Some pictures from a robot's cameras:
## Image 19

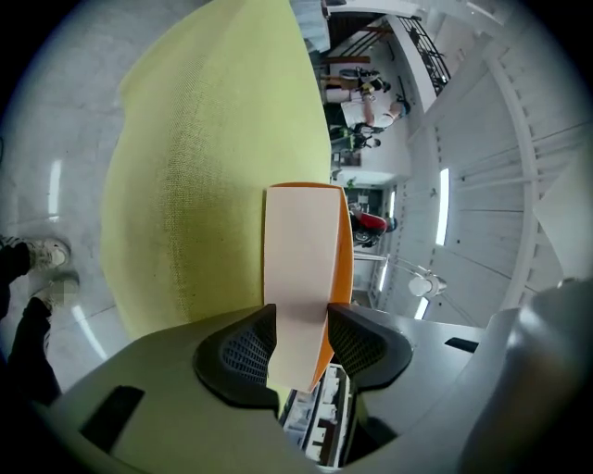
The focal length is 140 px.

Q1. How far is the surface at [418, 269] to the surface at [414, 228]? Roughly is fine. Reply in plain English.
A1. Approximately 1.1 meters.

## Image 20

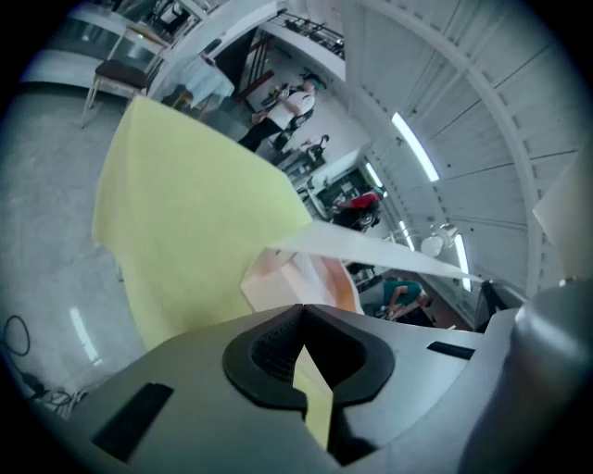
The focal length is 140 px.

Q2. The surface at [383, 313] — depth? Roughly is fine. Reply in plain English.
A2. It's about 1.7 meters away.

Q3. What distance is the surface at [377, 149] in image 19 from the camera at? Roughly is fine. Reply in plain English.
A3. I'd say 3.3 meters.

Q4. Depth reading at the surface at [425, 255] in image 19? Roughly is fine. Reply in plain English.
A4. 2.5 meters, roughly.

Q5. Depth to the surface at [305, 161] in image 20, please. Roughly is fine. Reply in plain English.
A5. It's about 3.3 meters away.

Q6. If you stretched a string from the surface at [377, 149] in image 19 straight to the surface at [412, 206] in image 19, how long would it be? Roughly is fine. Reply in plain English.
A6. They're about 1.9 meters apart.

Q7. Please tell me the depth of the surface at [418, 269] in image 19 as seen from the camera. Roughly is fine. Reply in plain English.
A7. About 2.7 meters from the camera.

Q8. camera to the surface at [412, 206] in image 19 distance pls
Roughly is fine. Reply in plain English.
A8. Roughly 3.3 meters.

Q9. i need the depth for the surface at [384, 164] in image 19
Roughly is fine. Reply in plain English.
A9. That's 3.4 meters.

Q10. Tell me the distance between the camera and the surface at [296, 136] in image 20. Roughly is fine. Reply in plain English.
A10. About 3.7 meters.

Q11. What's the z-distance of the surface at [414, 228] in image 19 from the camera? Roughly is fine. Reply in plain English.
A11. Approximately 3.2 meters.

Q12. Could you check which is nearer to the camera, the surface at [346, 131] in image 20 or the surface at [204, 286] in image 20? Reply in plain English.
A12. The surface at [204, 286] in image 20 is closest.

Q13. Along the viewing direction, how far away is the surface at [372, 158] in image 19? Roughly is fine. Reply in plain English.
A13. Looks like 3.4 meters.

